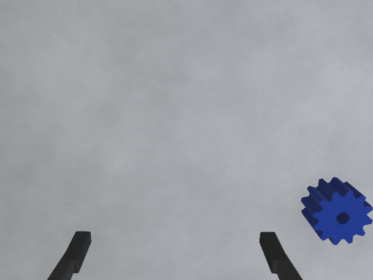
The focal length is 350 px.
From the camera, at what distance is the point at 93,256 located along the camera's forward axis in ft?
0.762

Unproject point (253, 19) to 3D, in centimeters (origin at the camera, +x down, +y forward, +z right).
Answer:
(-6.6, 19.6, 3.6)

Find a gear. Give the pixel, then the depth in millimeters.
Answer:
(334, 204), 204 millimeters

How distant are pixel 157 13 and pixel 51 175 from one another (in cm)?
11.6

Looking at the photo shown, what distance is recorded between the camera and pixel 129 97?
20.5 centimetres

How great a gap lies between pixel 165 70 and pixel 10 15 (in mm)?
89

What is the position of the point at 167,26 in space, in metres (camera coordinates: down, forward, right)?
(-0.062, 0.195, -0.011)

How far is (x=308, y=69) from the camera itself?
20.4 cm

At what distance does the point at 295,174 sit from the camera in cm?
22.1

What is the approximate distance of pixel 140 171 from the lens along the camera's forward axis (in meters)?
0.217

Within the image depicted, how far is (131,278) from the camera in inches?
9.35

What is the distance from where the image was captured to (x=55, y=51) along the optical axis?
197 millimetres

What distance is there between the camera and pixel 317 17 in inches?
7.72

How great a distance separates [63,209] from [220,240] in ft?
0.338

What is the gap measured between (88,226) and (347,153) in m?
0.168
